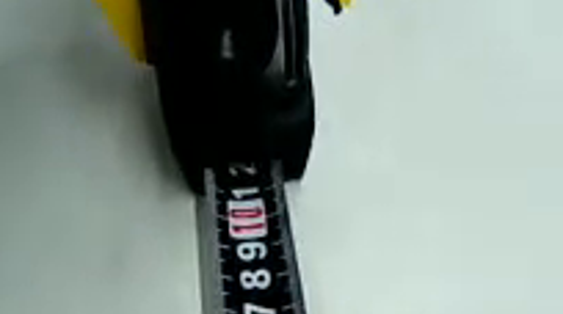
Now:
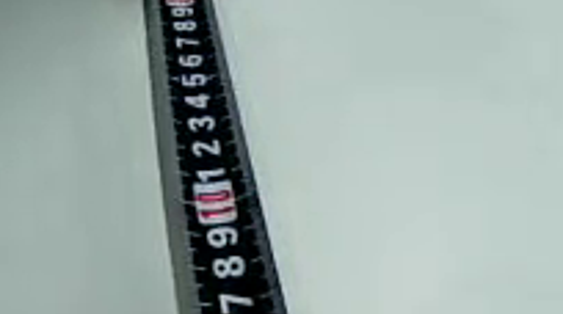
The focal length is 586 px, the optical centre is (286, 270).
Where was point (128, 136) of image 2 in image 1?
out of view
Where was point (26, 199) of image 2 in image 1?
out of view
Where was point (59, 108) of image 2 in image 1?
out of view
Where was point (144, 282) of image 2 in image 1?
out of view
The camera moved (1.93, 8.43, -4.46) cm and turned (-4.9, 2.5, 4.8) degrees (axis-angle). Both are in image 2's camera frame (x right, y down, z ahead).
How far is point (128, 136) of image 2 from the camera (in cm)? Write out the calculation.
Match in image 1: out of view, so can't triangulate
Estimated depth ≈ 18.5 cm
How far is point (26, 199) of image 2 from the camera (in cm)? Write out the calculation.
Match in image 1: out of view, so can't triangulate
Estimated depth ≈ 17.5 cm
